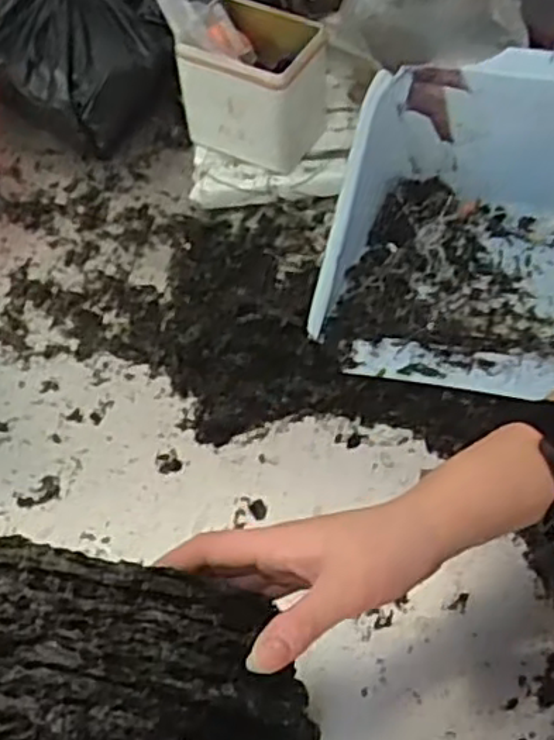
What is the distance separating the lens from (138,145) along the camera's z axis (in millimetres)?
856

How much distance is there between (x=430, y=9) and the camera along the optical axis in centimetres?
71.8

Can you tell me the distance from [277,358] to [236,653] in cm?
32.9

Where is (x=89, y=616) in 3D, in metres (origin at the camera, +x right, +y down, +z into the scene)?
(-0.085, 0.111, 0.372)

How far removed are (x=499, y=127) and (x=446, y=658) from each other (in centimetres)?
43.8

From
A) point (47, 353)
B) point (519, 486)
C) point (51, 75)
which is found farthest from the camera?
point (51, 75)

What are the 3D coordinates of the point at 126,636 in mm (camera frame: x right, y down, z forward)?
(-67, 119, 368)

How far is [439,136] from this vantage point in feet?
2.405

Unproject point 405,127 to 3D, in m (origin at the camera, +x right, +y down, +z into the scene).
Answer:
(0.110, -0.208, 0.724)

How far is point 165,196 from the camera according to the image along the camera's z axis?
812 millimetres

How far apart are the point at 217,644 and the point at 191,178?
0.530 m

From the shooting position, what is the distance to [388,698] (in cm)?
53.8

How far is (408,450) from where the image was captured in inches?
25.18

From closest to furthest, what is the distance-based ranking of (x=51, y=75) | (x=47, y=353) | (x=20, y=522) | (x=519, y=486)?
1. (x=519, y=486)
2. (x=20, y=522)
3. (x=47, y=353)
4. (x=51, y=75)

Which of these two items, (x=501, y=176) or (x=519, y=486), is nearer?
(x=519, y=486)

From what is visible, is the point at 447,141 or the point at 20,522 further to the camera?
the point at 447,141

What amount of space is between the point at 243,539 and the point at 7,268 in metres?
0.463

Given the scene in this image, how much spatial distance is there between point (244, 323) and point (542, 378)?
9.57 inches

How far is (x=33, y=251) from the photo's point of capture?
78.7 cm

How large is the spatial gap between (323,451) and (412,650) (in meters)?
0.165

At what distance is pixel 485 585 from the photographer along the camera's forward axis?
57.0 centimetres

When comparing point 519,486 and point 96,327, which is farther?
point 96,327

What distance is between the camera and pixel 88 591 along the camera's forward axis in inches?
14.96
